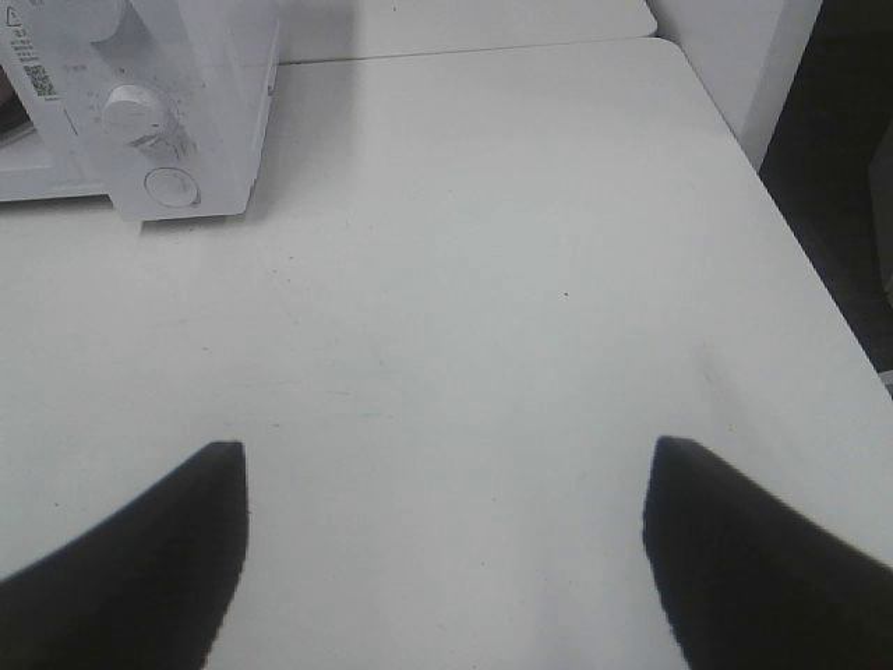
Q: If someone looks at a mirrored copy of this photo, which side, left or right, should they search for the button at [172, 187]?
A: right
Q: To push the microwave at [134, 101] off the farther of the photo's left and right edges, which side of it do I poke, left or right?
A: left
